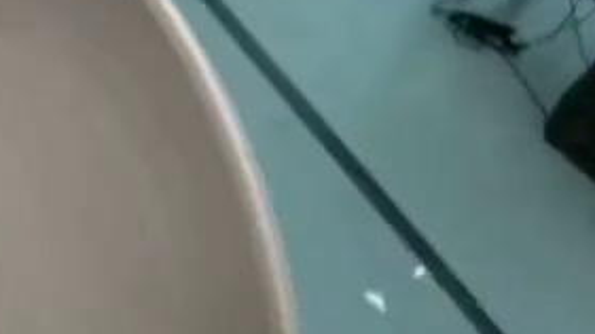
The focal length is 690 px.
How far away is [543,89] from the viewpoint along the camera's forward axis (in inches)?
104.32

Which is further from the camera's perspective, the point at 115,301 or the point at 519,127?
the point at 519,127

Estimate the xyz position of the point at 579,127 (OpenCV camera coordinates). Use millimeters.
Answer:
(890, -115, 2366)

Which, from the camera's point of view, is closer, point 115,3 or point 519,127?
point 115,3

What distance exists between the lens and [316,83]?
7.060ft

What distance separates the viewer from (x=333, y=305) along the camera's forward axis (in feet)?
5.323

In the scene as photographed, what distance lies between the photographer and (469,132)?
2.296 metres

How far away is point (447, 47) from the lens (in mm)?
2586

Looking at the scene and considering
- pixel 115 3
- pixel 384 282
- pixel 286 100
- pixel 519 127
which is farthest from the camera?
pixel 519 127

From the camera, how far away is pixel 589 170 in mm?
2382

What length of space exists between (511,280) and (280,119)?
0.771 metres

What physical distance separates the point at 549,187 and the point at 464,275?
580 mm

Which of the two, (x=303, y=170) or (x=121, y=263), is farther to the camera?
(x=303, y=170)

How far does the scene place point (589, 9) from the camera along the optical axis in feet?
10.409

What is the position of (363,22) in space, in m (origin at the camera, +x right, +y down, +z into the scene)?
(0.212, -0.487, 2.475)

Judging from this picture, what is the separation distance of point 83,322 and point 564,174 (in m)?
2.397

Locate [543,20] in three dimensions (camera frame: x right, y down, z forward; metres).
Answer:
(0.968, -0.577, 2.997)

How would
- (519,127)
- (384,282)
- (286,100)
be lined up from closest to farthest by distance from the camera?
1. (384,282)
2. (286,100)
3. (519,127)

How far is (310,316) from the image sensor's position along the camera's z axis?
157.6cm

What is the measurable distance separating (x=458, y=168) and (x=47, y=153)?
209.5 cm

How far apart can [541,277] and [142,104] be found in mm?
2018

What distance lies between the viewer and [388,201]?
1.941 meters
